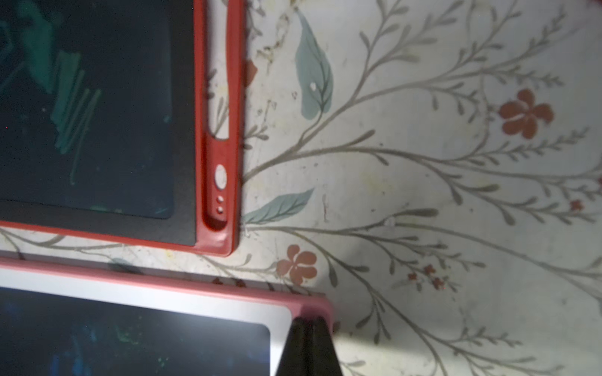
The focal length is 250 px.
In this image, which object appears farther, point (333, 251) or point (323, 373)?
point (333, 251)

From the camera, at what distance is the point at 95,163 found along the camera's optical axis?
10.2 cm

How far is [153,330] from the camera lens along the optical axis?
0.358 ft

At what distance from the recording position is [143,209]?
102mm

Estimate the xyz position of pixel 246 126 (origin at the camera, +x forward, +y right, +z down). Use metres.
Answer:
(0.092, -0.019, -0.021)

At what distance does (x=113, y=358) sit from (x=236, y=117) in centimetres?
11.5

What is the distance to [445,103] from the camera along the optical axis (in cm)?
7.9

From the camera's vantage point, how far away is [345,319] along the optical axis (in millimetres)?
98

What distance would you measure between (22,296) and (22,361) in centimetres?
3.3

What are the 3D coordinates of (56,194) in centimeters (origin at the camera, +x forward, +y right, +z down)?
(10.8, -10.0, 0.3)

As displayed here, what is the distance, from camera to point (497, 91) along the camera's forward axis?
0.076 m

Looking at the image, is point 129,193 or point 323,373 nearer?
point 323,373

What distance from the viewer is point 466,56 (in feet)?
0.249

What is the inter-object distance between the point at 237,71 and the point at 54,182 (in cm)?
8.9

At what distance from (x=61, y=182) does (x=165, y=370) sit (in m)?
0.085

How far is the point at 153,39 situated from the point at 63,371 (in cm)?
14.6

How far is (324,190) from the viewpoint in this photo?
0.299ft

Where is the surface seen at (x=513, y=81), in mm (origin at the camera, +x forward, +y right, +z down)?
(75, 66, -31)

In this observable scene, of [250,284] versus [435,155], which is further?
[250,284]

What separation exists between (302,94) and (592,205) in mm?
100

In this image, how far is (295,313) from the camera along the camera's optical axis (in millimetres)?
97
